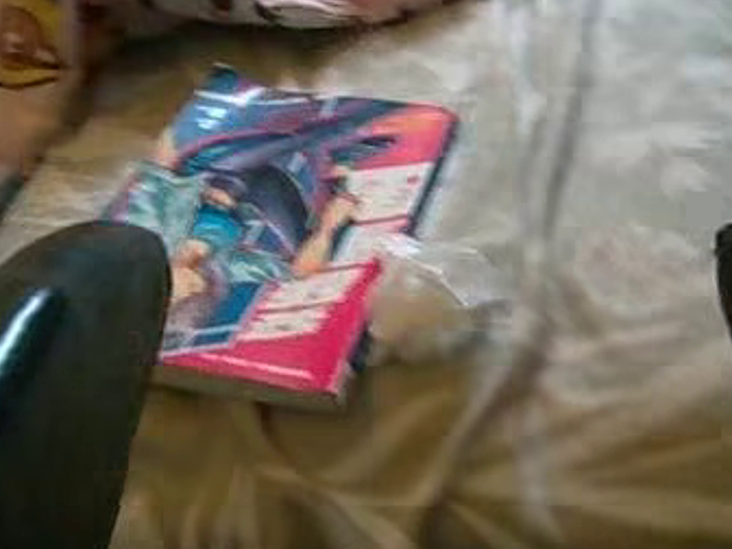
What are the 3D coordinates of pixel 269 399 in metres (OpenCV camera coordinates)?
(-0.039, 0.051, 0.363)

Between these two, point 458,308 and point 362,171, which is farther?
point 362,171

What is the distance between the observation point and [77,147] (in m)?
0.507

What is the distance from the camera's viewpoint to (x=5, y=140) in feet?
1.617

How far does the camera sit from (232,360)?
368 mm

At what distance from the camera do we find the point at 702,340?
0.366 metres

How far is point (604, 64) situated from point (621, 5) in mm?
78

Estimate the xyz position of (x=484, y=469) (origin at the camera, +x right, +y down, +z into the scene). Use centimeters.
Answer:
(4.8, 7.9, 35.3)

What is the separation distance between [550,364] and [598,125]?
0.563 ft

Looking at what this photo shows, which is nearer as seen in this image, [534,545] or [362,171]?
[534,545]

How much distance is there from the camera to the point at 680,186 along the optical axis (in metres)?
0.437

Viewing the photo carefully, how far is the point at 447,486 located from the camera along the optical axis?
1.156ft

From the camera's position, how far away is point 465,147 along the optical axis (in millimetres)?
476

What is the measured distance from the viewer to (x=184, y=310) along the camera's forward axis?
392mm

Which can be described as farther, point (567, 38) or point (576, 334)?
point (567, 38)

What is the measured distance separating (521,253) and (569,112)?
0.123 m

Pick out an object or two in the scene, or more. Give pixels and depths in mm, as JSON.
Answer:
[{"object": "book", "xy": [290, 251], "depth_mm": 413}, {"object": "small crumpled white scrap", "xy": [423, 301], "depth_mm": 364}]

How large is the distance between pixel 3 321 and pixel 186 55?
522 millimetres
